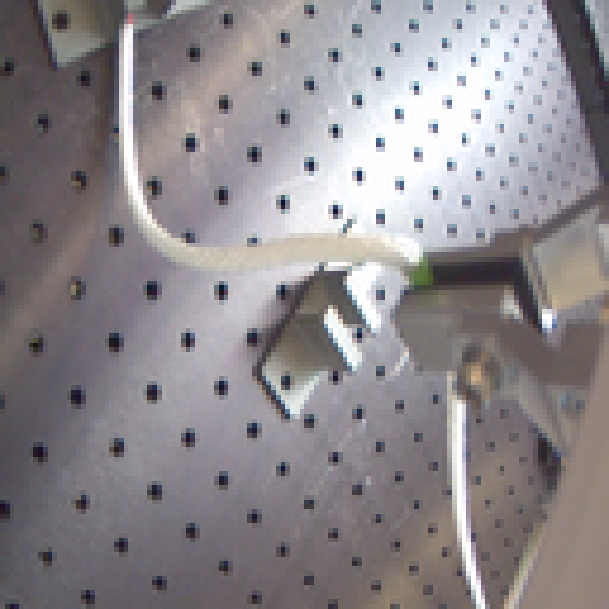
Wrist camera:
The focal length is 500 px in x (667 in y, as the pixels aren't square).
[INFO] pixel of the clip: x=321, y=340
